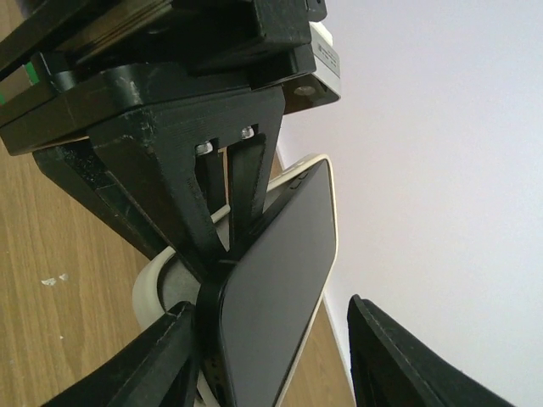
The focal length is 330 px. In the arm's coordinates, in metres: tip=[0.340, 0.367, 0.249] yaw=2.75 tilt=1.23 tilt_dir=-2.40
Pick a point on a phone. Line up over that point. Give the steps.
Phone: at (257, 305)
Going straight down, the gripper lands at: (252, 323)
Offset right in the image ≈ 0.003 m
Offset up in the image ≈ 0.006 m
Image right, in the arm's axes = (cos(yaw), sin(yaw)) = (cos(2.75), sin(2.75)) = (-0.924, 0.382)
Image up, in the arm's axes = (-sin(yaw), cos(yaw)) = (-0.382, -0.924)
Move = offset right * image right + offset up * image up = 0.003 * (-0.924, 0.382) + 0.006 * (-0.382, -0.924) = (-0.005, -0.004) m
Target = tip + move = (0.340, 0.367) + (-0.005, -0.004) = (0.335, 0.363) m
Distance to move = sqrt((-0.005)^2 + (-0.004)^2) = 0.006 m
Lined up before moving (within 0.02 m)? 0.006 < 0.02, so yes
